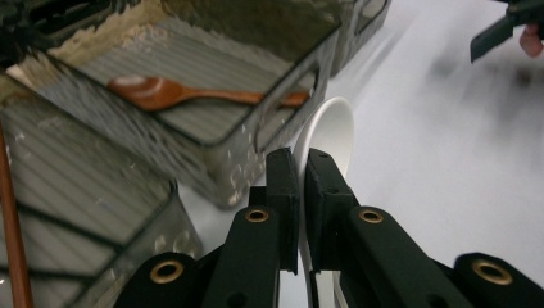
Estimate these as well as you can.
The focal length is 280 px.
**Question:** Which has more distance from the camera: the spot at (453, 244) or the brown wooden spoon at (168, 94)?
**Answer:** The brown wooden spoon at (168, 94) is farther.

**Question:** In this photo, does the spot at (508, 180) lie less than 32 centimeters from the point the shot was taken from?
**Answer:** Yep

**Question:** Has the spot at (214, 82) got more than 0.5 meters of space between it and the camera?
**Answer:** Nope

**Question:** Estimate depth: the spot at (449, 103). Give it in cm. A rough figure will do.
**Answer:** Somewhere near 27 centimeters.

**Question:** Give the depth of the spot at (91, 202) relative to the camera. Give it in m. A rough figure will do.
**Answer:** I'd say 0.20 meters.

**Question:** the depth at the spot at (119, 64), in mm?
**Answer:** Depth: 297 millimeters.

